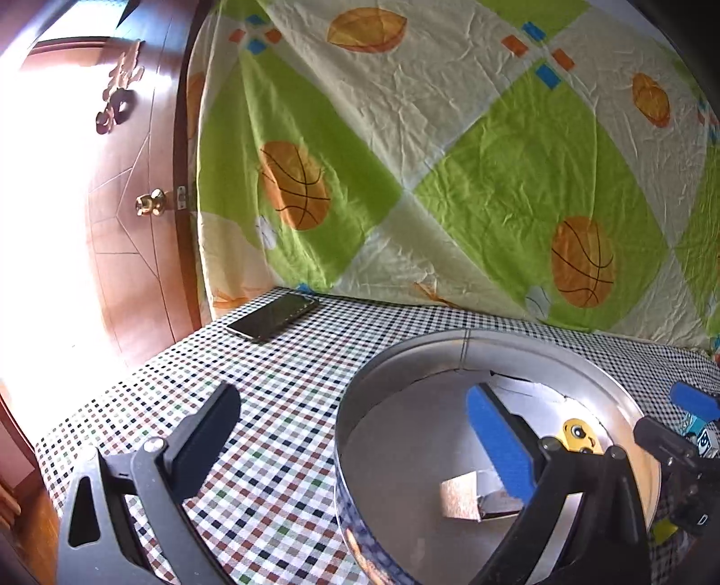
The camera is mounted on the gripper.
Q1. What's the 3D distance the surface at (555, 364) to the surface at (429, 462)? Tell me briefly.
A1. The distance is about 173 mm.

Q2. What's the 3D distance the surface at (547, 321) to the surface at (302, 171)? Tell me briefly.
A2. The distance is about 517 mm.

Q3. What's the 3D distance the surface at (169, 345) to the surface at (212, 389)? Tell me briefly.
A3. The distance is about 577 mm.

Q4. Guess how far the surface at (429, 462) is from the lens. Tell me briefly.
A4. It's roughly 191 mm from the lens.

Q5. What's the distance from my viewpoint to the surface at (202, 308)? Tell me briefly.
A5. Around 623 mm.

Q6. Please tell me the depth of the surface at (555, 364) as seen from the camera. Tell me briefly.
A6. Roughly 232 mm from the viewpoint.

Q7. Estimate how far from the lens the surface at (302, 171) is. Tell me briefly.
A7. About 427 mm from the camera.

Q8. Determine whether the surface at (212, 389) is located at a distance greater than 130 mm from the camera.
A8. Yes.

